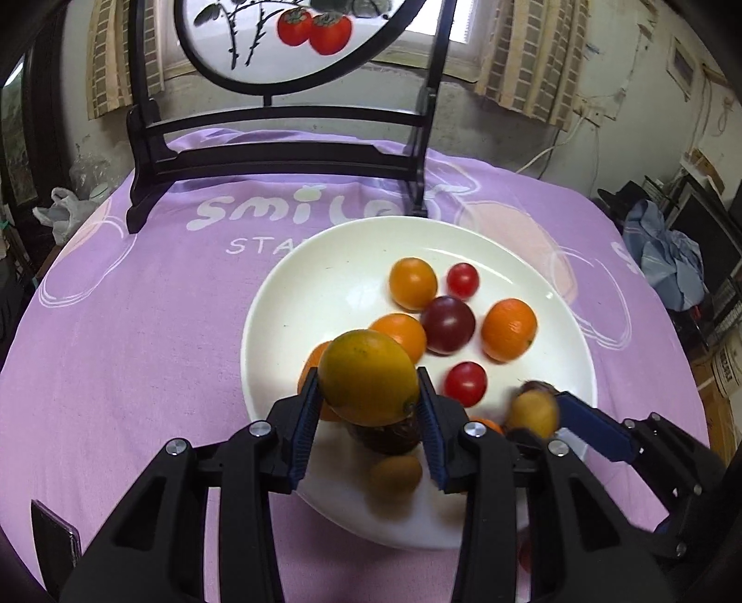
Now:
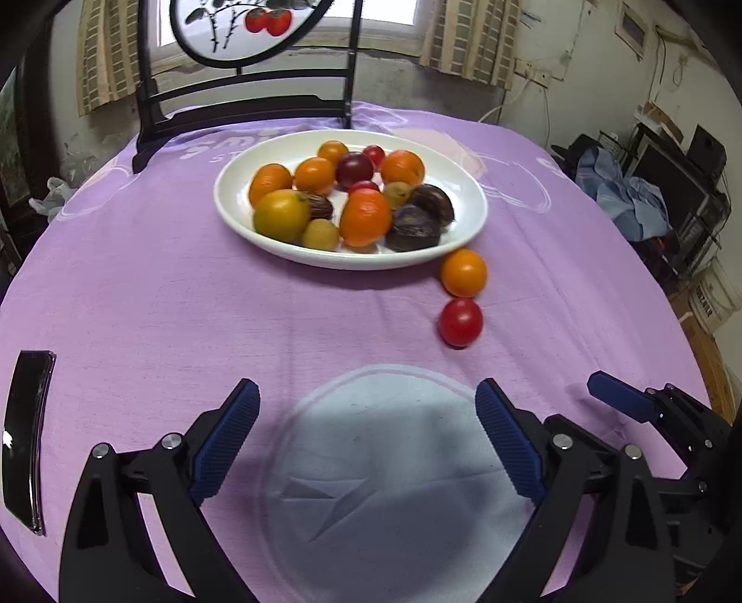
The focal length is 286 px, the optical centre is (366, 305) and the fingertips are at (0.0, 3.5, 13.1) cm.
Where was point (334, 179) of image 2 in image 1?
[425, 347]
